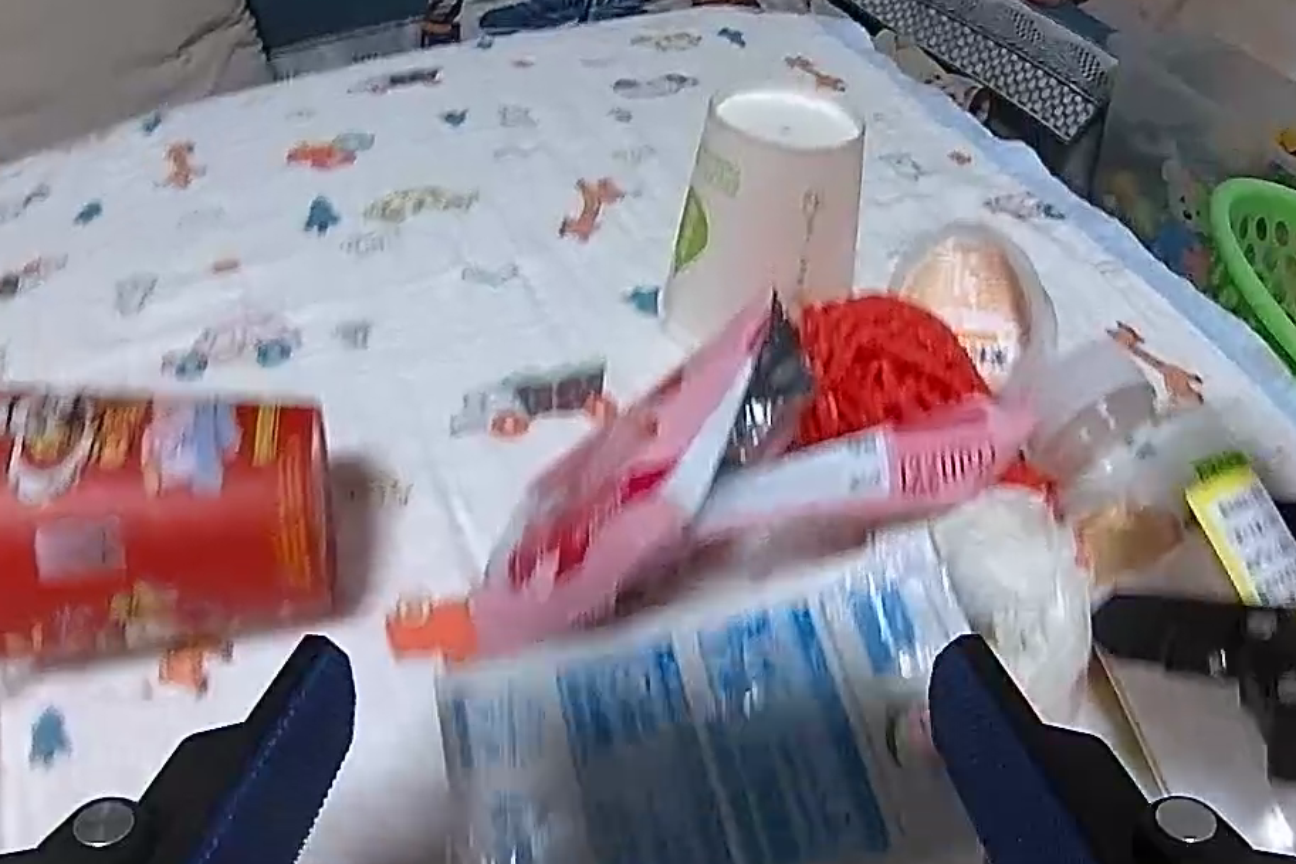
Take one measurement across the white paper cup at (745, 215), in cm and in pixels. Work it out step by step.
Real size ≈ 5.8 cm
Opposite edges: (684, 210), (856, 225)
Size in the image = sqrt((856 - 684)^2 + (225 - 210)^2) = 173 px
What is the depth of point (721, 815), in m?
0.146
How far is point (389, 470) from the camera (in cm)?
26.6
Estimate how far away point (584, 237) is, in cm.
36.1
